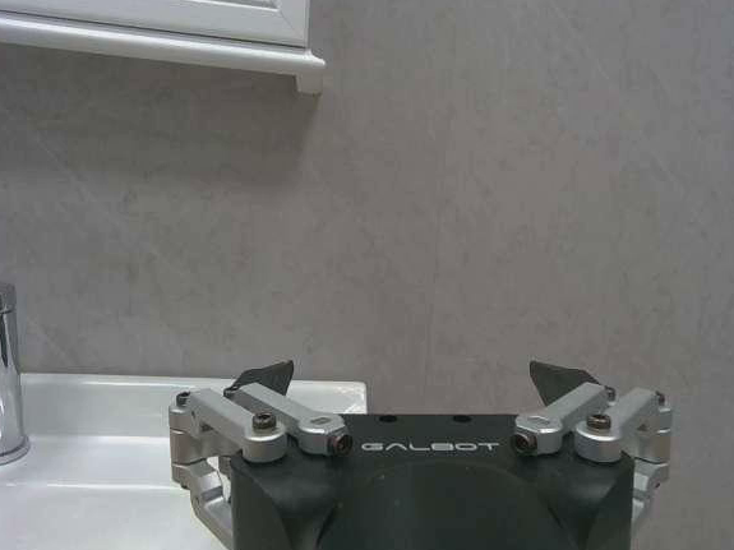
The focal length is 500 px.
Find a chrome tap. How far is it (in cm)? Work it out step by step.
Pixel: (7, 443)
Endpoints: (7, 285), (7, 462)
Apparent size = 462 - 285 = 177 px
Actual size ≈ 19.2 cm
Distance = focal length * actual size / apparent size = 500 * 19.2 / 177 = 54.2 cm
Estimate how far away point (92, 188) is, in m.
0.581
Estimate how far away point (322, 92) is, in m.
0.605
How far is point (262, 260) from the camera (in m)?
0.624
